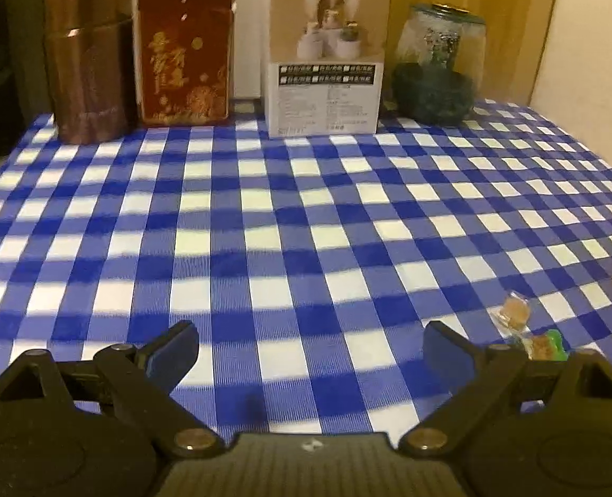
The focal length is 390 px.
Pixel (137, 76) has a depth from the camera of 0.405 metres.
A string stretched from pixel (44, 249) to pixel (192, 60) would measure 0.264 metres.
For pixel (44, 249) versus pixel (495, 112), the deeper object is pixel (495, 112).
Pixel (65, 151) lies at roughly 0.396 metres from the camera.
